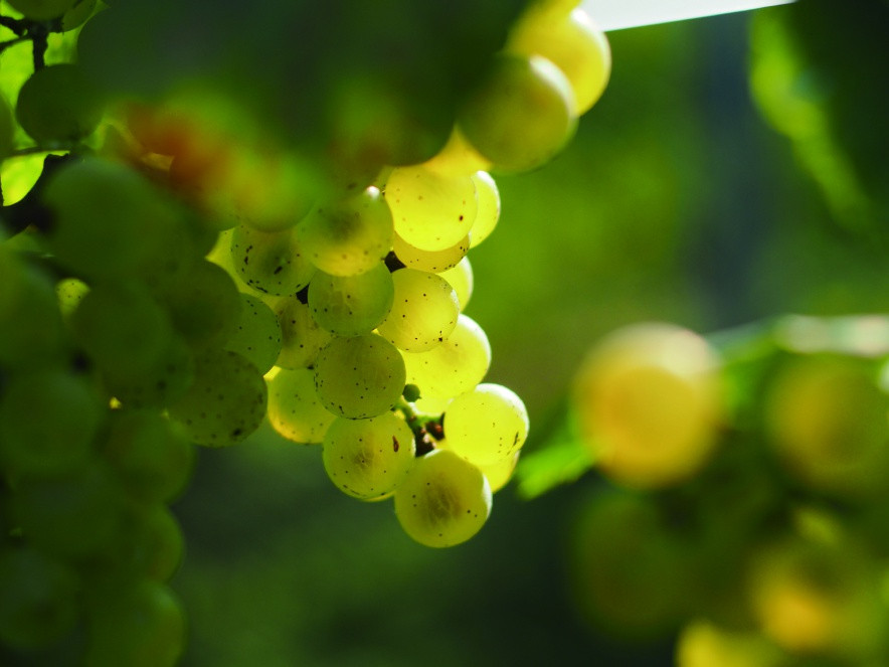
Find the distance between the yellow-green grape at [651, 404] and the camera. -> 4.7 inches
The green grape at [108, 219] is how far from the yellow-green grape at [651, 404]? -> 2.5 inches
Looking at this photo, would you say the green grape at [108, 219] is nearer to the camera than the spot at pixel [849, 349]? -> no
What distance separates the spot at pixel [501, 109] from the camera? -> 5.7 inches
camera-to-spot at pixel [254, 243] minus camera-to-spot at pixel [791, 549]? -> 2.4 inches
